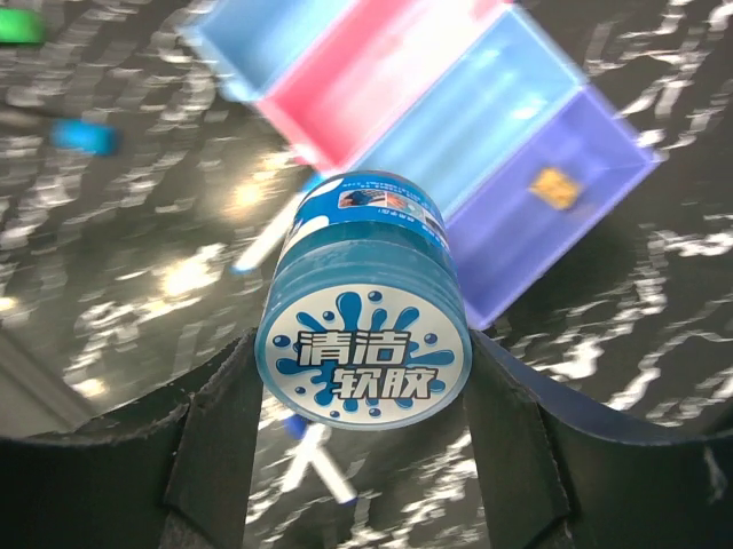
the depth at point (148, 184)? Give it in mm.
about 407 mm
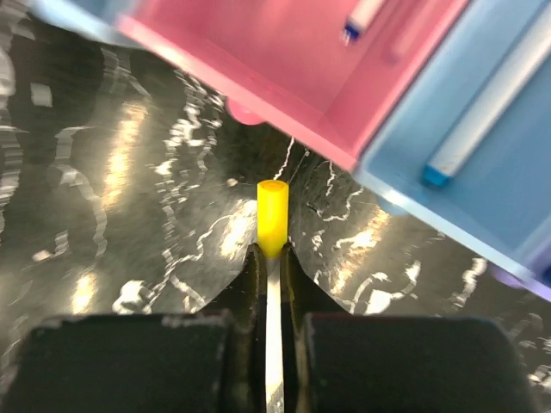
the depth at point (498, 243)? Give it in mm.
about 131 mm
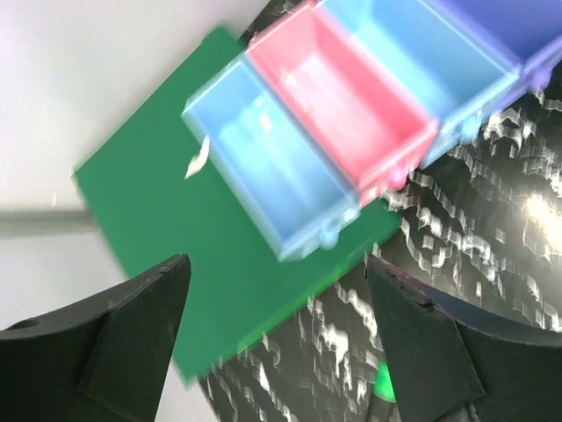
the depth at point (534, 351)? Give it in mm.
about 51 mm
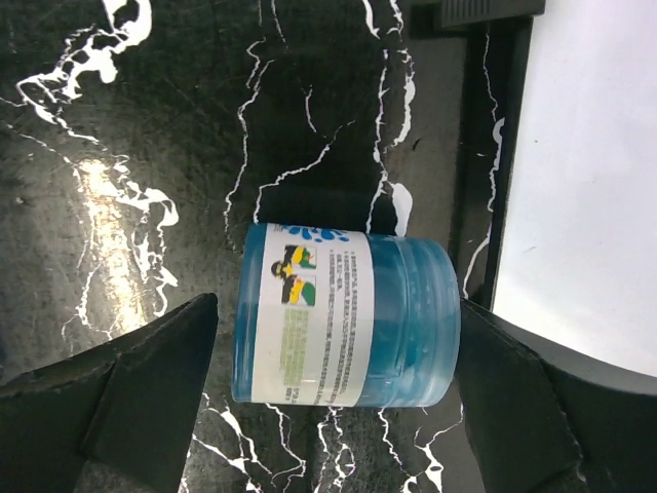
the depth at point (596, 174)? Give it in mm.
about 124 mm
